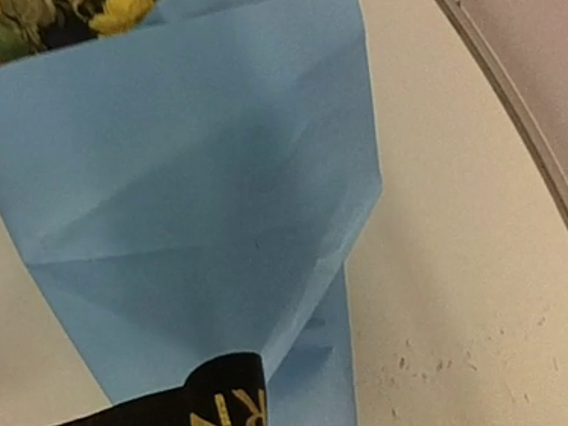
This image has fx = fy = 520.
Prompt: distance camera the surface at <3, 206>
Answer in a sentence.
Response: I'd estimate 34.0 cm.

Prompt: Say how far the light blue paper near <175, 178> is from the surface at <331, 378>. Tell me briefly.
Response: About 15.2 cm.

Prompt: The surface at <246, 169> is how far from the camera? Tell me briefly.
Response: 29.4 cm from the camera.

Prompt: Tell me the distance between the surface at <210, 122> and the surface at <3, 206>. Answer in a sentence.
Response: My estimate is 16.9 cm.

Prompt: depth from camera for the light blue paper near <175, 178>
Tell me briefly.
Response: Estimated at 31.0 cm.

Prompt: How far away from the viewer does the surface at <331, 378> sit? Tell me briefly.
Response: Roughly 30.1 cm from the viewpoint.

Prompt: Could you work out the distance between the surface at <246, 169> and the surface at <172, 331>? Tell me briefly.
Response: Looks like 10.1 cm.

